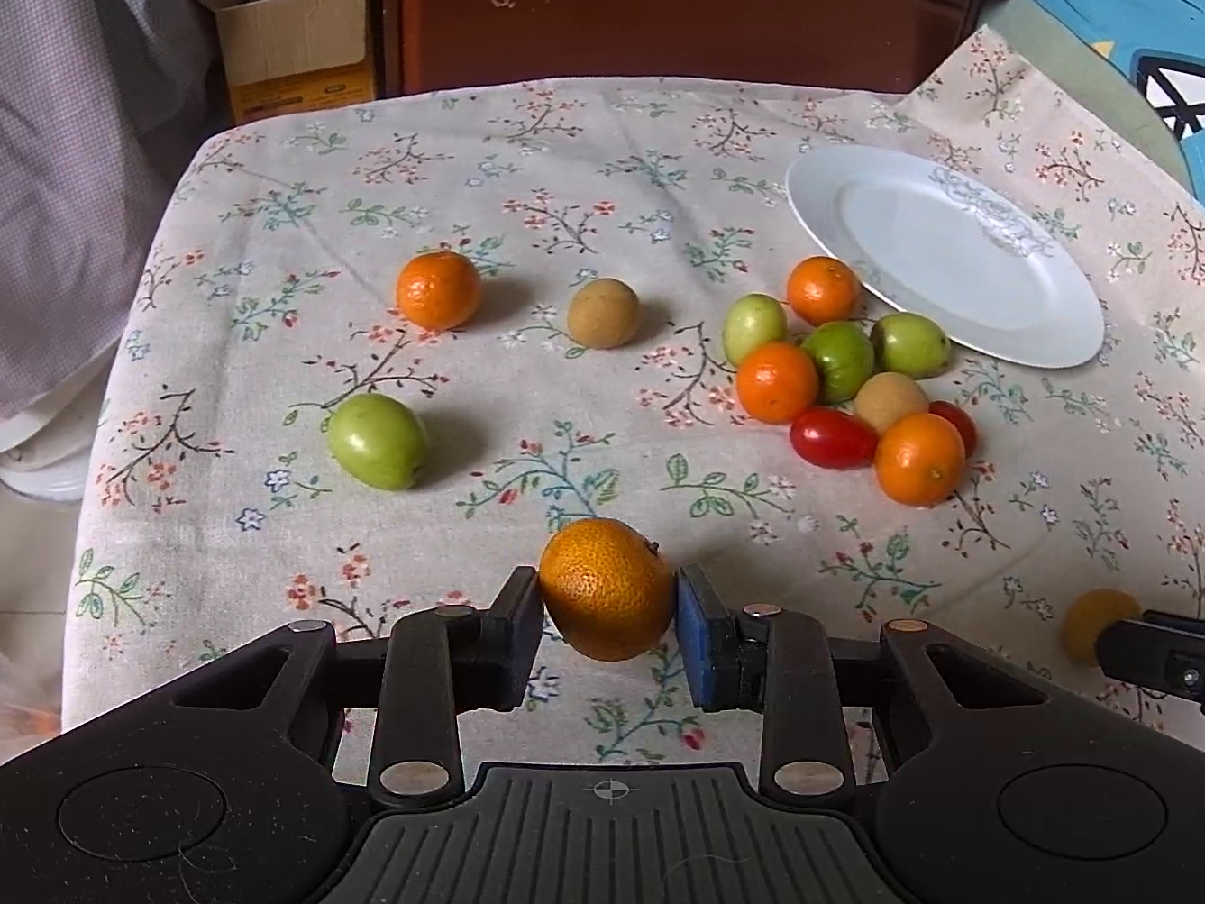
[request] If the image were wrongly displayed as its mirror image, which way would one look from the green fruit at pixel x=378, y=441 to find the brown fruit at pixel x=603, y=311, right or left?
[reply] left
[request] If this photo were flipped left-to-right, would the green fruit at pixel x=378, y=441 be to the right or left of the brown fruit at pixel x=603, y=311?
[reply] right
